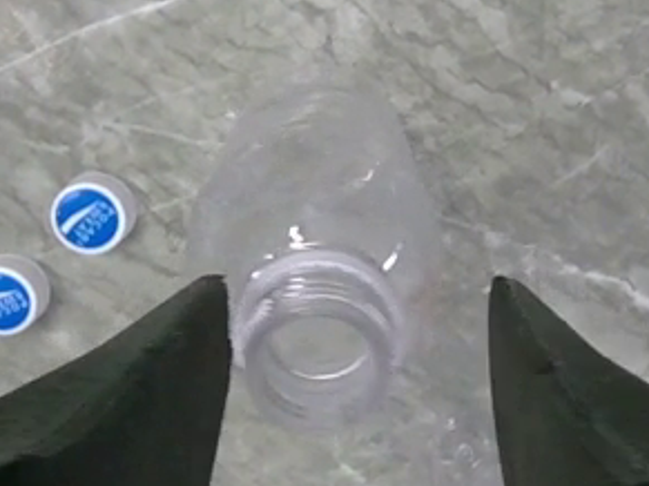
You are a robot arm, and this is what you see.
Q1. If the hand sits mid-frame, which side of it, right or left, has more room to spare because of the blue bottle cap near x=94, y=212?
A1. right

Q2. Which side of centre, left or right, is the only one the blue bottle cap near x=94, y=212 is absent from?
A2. right

